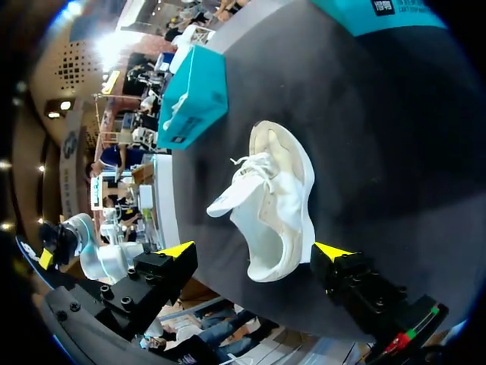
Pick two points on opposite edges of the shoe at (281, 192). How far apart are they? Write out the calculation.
Physical size ~ 16.0 cm
Endpoints: (235, 224), (313, 172)
Apparent size = sqrt((313 - 235)**2 + (224 - 172)**2) = 94 px
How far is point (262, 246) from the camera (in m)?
0.25
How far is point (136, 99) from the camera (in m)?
4.02
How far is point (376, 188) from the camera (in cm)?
19.4
